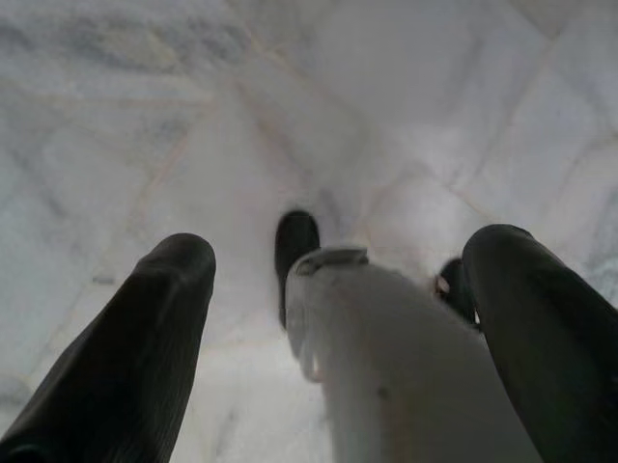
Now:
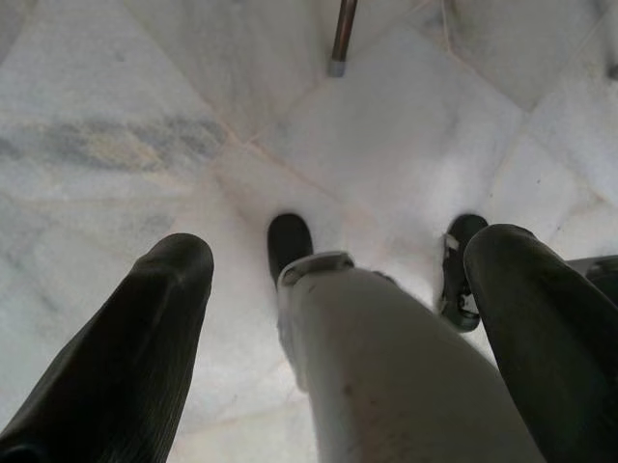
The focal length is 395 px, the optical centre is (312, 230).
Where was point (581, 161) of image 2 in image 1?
[601, 95]
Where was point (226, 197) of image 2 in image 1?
[246, 106]
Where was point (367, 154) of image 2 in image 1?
[390, 72]
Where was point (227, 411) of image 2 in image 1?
[235, 332]
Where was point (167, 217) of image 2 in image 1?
[185, 123]
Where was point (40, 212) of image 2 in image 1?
[51, 109]
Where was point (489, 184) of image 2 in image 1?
[509, 112]
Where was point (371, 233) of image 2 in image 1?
[390, 155]
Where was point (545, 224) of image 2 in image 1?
[562, 157]
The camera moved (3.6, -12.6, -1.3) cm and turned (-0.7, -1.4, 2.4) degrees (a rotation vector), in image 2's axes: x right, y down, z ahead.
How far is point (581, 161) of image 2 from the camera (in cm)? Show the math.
Same point in image 1: (601, 95)
Lens distortion: small
With the camera's turn undone = (601, 95) rotated by (0.7, 1.4, -2.4) degrees = (611, 75)
Disparity in y = 75 - 161 = -86 px
Pixels from centre = 75 - 230 = -155 px
Depth = (focal length * move down - pixels from centre * move ahead) / disparity = (395 * (-12.6) - (-155) * (-1.3)) / (-86) = (-4977 - 201.5) / (-86) = -5178.5 / (-86) = 60.2 cm
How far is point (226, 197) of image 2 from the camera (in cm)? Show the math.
Same point in image 1: (246, 106)
Lens distortion: small
With the camera's turn undone = (246, 106) rotated by (0.7, 1.4, -2.4) degrees = (250, 104)
Disparity in y = 104 - 197 = -93 px
Pixels from centre = 104 - 230 = -126 px
Depth = (focal length * move down - pixels from centre * move ahead) / disparity = (395 * (-12.6) - (-126) * (-1.3)) / (-93) = (-4977 - 163.8) / (-93) = -5140.8 / (-93) = 55.3 cm
